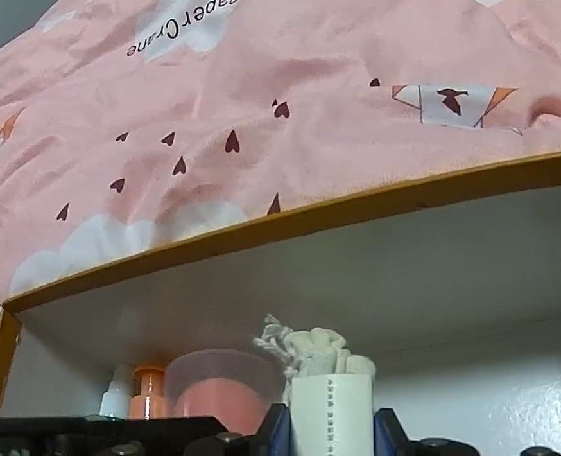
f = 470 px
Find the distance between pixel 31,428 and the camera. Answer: 10.1 cm
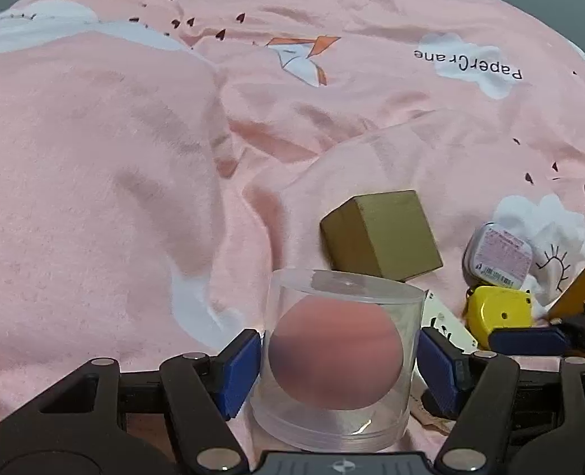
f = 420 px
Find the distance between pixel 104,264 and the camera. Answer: 13.5 cm
